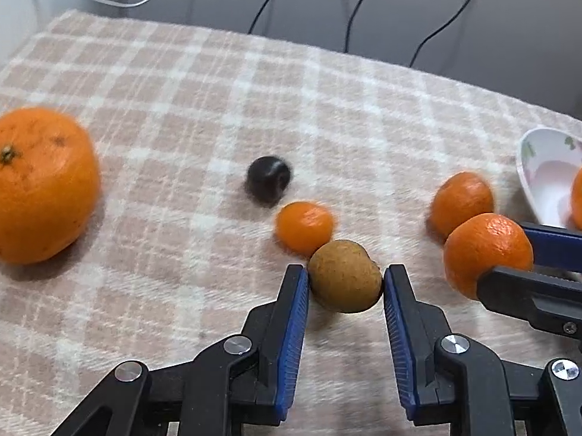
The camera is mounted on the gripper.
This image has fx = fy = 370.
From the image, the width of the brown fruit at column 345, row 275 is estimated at 0.9 inches.
